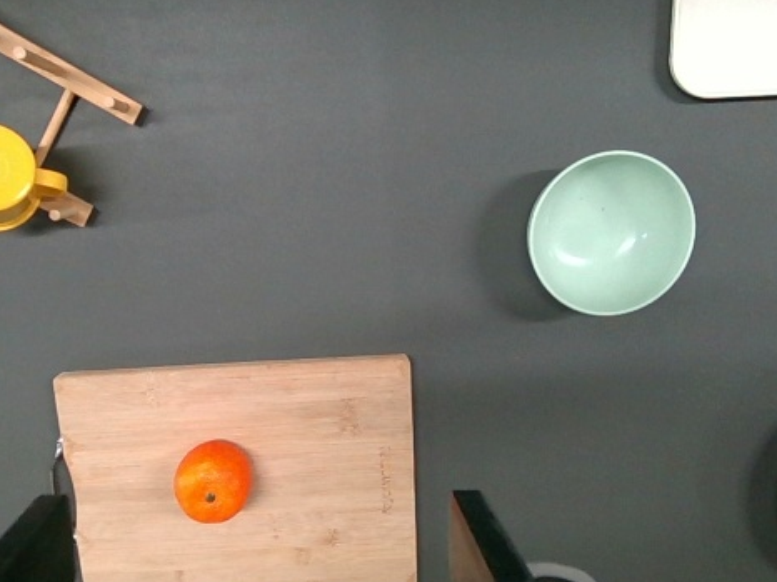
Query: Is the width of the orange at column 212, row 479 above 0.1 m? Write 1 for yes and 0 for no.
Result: 0
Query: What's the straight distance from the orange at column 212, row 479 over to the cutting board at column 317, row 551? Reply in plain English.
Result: Roughly 0.146 m.
